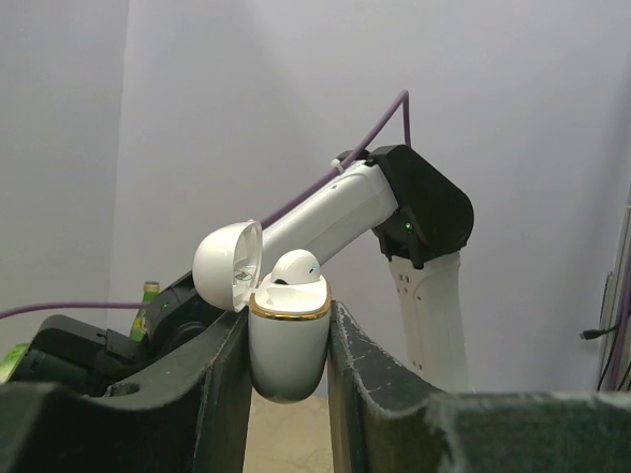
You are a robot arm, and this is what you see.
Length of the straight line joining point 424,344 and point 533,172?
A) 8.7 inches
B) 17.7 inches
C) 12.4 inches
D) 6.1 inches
B) 17.7 inches
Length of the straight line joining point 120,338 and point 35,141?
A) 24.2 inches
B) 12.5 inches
A) 24.2 inches
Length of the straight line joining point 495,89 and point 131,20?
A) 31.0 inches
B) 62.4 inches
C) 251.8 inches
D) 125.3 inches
A) 31.0 inches
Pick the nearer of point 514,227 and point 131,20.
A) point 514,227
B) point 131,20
A) point 514,227
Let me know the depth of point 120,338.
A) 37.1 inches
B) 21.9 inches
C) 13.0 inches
C) 13.0 inches
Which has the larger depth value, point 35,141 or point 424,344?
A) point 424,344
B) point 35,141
B) point 35,141
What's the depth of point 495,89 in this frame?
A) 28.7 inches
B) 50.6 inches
A) 28.7 inches
